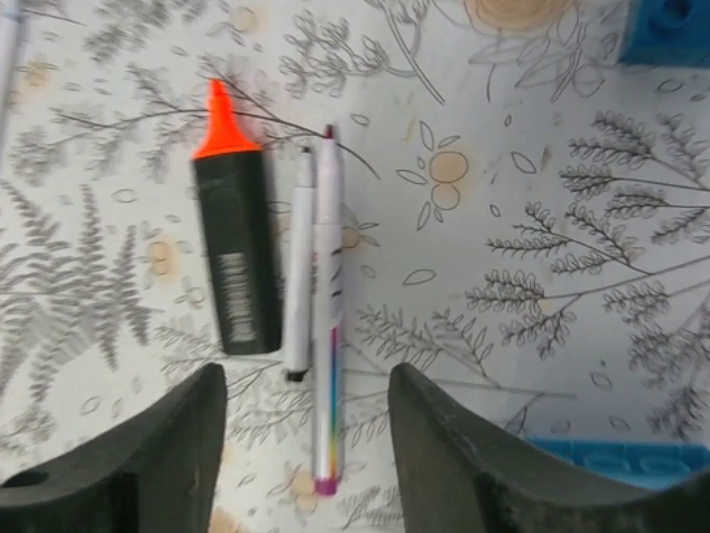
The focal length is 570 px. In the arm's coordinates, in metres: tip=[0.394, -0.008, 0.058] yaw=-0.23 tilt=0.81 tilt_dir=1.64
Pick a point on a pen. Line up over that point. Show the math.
Pen: pixel (298, 280)
Where the gripper would land: (358, 337)
Gap right in the picture ≈ -0.020 m
Gap up in the picture ≈ 0.021 m
Picture right, in the arm's axes = (cos(yaw), sin(yaw)) = (cos(-0.23), sin(-0.23)) = (0.974, -0.228)
Picture up, in the arm's axes = (-sin(yaw), cos(yaw)) = (0.228, 0.974)
Move = gap right × picture right + gap up × picture up = -0.020 × (0.974, -0.228) + 0.021 × (0.228, 0.974) = (-0.015, 0.025) m
New position = tip + move = (0.394, -0.008) + (-0.015, 0.025) = (0.379, 0.017) m
Distance to move = √((-0.015)² + 0.025²) = 0.029 m
Lined up to begin with (within 0.02 m)? 0.029 ≥ 0.02, so no
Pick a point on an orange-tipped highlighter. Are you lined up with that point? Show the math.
Orange-tipped highlighter: pixel (229, 165)
Where the gripper would land: (358, 337)
Gap right in the picture ≈ -0.042 m
Gap up in the picture ≈ 0.062 m
Picture right, in the arm's axes = (cos(yaw), sin(yaw)) = (cos(-0.23), sin(-0.23)) = (0.974, -0.228)
Picture up, in the arm's axes = (-sin(yaw), cos(yaw)) = (0.228, 0.974)
Move = gap right × picture right + gap up × picture up = -0.042 × (0.974, -0.228) + 0.062 × (0.228, 0.974) = (-0.027, 0.070) m
New position = tip + move = (0.394, -0.008) + (-0.027, 0.070) = (0.367, 0.062) m
Distance to move = √((-0.027)² + 0.070²) = 0.075 m
Lined up (within 0.02 m)? 0.075 ≥ 0.02, so no
